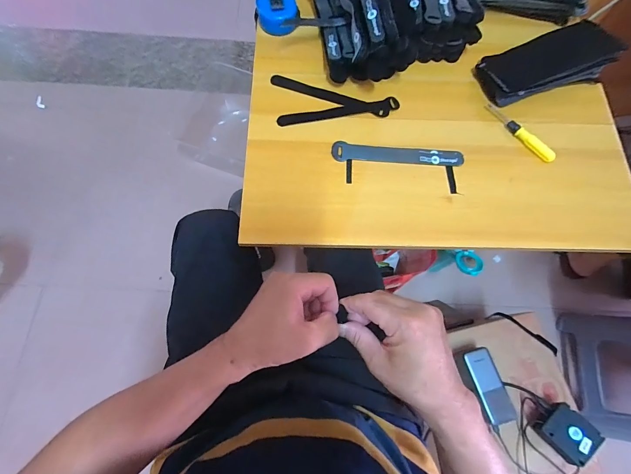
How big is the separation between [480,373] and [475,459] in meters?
0.390

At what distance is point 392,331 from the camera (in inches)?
11.21

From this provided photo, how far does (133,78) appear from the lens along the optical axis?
1103 mm

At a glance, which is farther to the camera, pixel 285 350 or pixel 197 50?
pixel 197 50

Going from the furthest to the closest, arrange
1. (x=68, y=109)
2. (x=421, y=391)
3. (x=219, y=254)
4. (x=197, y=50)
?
(x=197, y=50) > (x=68, y=109) > (x=219, y=254) > (x=421, y=391)

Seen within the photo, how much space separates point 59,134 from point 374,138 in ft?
3.557

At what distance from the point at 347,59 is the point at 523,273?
79.3 cm

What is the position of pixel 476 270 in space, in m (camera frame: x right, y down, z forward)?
(0.363, 0.075, 0.715)

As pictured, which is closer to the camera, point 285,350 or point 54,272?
point 285,350

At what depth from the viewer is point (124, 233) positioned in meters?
0.966

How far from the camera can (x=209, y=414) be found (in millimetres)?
417

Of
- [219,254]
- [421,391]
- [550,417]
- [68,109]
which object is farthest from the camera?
[68,109]

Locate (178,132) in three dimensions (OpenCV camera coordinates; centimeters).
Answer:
(-45.4, -34.4, 104.9)

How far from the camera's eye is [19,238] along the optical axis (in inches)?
35.41

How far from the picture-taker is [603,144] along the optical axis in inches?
19.28

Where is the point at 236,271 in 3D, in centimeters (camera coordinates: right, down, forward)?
(-12.2, 5.3, 49.2)

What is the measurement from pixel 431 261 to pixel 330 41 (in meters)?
0.496

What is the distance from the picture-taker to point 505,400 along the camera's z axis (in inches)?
23.07

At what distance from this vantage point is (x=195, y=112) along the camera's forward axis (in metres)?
1.048

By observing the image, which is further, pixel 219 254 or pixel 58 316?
pixel 58 316

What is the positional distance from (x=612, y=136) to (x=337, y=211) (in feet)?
1.479

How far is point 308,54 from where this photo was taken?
0.546 meters

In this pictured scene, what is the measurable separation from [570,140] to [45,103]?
1.469 meters
